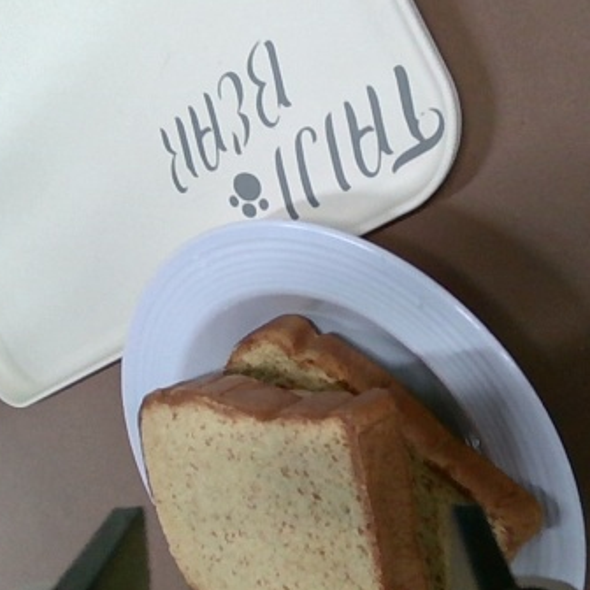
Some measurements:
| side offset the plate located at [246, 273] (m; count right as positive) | -0.026 |
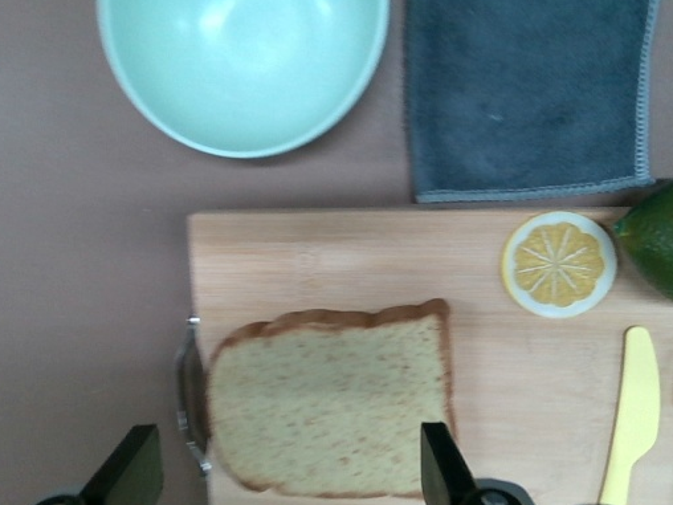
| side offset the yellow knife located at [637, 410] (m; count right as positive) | 0.188 |
